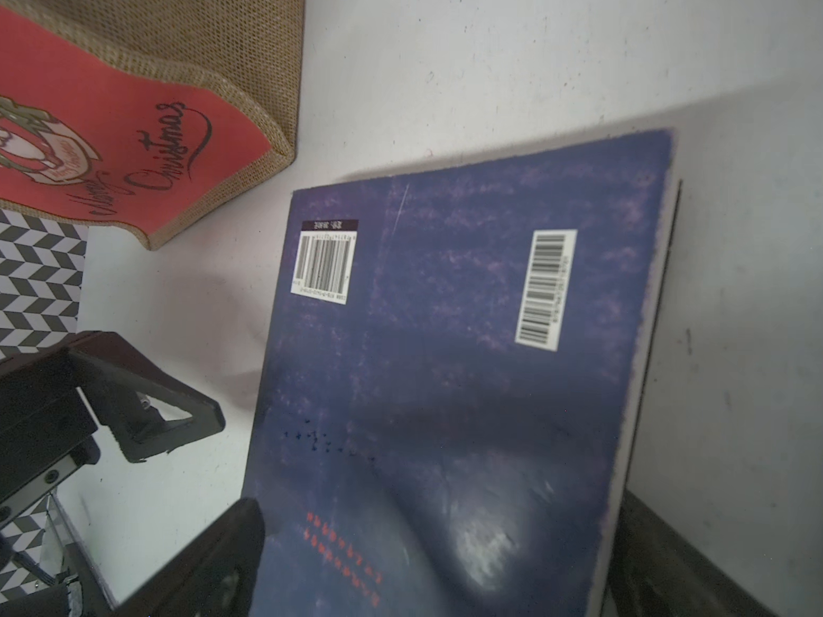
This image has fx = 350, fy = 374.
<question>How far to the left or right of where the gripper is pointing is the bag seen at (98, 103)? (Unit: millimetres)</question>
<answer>145 millimetres to the left.</answer>
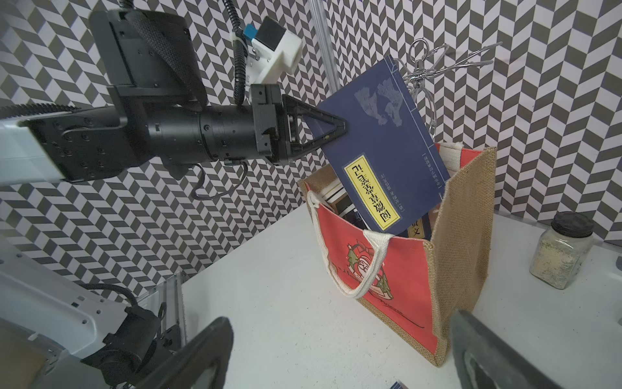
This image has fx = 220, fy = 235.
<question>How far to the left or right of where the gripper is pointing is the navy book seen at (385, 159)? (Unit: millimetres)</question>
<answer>79 millimetres to the right.</answer>
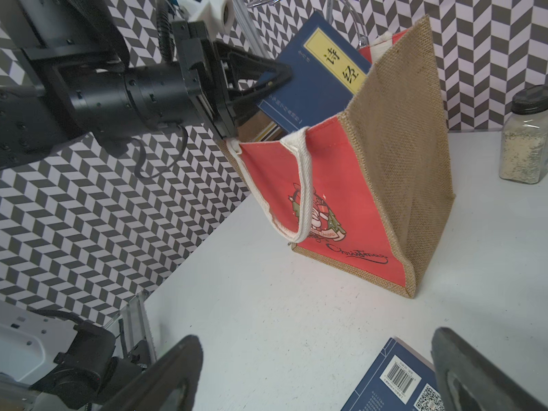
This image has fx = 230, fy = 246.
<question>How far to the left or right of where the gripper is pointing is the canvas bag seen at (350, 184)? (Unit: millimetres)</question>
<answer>51 millimetres to the right.</answer>
